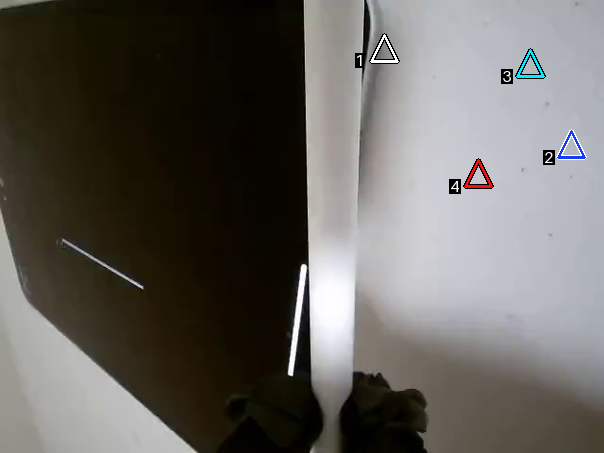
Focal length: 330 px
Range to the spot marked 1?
11.0 cm
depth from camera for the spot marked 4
10.7 cm
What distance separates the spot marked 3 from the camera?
9.1 cm
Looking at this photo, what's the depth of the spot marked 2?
9.2 cm
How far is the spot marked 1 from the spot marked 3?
4.3 cm
